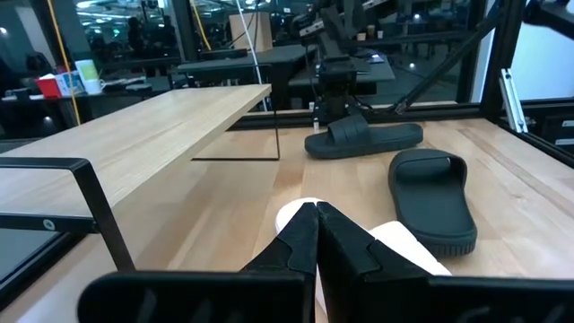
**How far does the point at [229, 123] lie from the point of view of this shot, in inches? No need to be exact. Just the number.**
14

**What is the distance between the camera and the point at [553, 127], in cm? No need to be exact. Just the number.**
67

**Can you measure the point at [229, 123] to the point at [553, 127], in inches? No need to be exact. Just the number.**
30

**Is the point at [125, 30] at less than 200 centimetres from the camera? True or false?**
false

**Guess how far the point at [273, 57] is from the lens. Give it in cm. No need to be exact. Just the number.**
107

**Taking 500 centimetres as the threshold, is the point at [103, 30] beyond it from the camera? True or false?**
false

